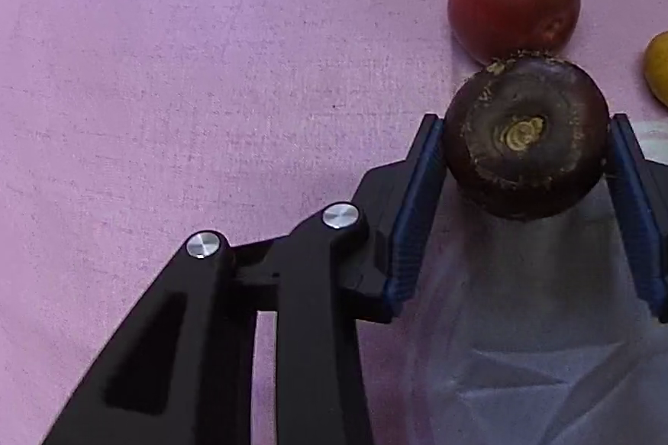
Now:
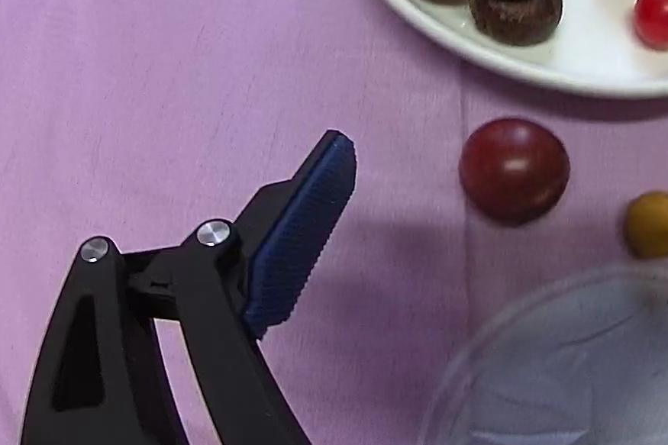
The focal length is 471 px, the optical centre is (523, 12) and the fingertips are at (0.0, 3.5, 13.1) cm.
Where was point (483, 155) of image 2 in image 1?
out of view
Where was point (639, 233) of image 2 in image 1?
[666, 74]
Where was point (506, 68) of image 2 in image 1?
out of view
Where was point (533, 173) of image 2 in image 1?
out of view
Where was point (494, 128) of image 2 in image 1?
out of view
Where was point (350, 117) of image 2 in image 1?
out of view
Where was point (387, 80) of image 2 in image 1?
out of view
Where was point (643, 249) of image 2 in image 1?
out of view
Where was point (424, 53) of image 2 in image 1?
out of view
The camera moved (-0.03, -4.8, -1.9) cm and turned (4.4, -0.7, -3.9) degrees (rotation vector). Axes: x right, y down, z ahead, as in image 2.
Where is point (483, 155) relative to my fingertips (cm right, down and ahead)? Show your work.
In image 1: out of view, so can't triangulate
Estimated depth ≈ 15.4 cm
Right of the camera ≈ -1.4 cm
Down from the camera ≈ 4.9 cm
Offset = (right, down, depth) - fingertips = (-1.4, 4.9, 15.4) - (0.0, 3.5, 13.1) = (-1.4, 1.4, 2.3) cm
Between the fingers? no
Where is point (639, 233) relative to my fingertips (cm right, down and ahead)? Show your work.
In image 1: (666, 74)
Lens distortion: too large to triangulate
Estimated depth ≈ 15.2 cm
Right of the camera ≈ 4.2 cm
Down from the camera ≈ 8.0 cm
Offset = (right, down, depth) - fingertips = (4.2, 8.0, 15.2) - (0.0, 3.5, 13.1) = (4.2, 4.5, 2.1) cm
Between the fingers? no
